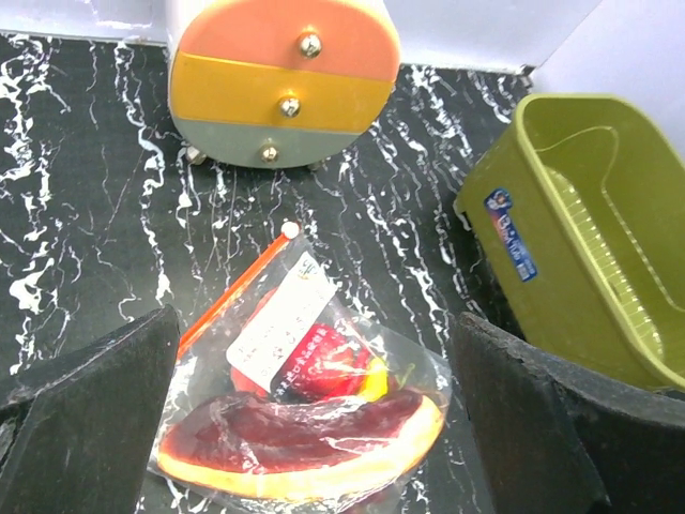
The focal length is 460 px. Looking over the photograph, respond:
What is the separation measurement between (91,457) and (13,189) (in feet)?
1.58

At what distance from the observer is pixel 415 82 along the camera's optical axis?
787mm

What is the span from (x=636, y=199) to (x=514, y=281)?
0.873ft

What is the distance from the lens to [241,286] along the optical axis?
45.4 cm

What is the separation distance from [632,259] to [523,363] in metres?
0.73

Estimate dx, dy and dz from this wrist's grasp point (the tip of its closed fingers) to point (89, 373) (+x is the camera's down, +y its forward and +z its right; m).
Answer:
(0.004, -0.057, -0.042)

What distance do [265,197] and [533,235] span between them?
1.057 feet

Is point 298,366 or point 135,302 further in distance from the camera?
point 135,302

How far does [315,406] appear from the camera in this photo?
399 millimetres

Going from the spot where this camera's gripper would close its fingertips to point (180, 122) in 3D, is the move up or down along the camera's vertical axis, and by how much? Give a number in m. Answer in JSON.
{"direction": "up", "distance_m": 0.158}

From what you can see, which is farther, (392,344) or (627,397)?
(392,344)

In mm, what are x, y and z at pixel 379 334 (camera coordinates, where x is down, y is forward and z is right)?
(91, 545, 43)

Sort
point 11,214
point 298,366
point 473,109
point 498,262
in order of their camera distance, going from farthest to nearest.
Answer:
point 473,109 > point 498,262 > point 11,214 > point 298,366

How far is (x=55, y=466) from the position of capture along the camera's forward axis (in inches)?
3.13

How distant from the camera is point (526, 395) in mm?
96

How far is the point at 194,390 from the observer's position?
15.57 inches

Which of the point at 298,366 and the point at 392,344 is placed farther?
the point at 392,344

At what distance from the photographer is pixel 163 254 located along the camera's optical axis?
0.49 m

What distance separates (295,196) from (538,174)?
28.5cm

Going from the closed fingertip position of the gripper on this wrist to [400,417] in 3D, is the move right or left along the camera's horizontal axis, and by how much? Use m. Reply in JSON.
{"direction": "right", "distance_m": 0.062}

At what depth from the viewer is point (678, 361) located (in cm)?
63.7

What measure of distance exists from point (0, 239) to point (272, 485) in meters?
0.35

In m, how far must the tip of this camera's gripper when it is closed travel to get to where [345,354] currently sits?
0.29

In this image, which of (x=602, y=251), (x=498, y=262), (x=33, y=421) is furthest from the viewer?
(x=602, y=251)

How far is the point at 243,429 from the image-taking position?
0.38 metres

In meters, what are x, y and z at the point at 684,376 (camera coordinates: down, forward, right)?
(0.149, 0.589, 0.425)

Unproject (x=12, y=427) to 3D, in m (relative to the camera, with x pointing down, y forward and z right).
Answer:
(0.026, 0.068, -0.051)
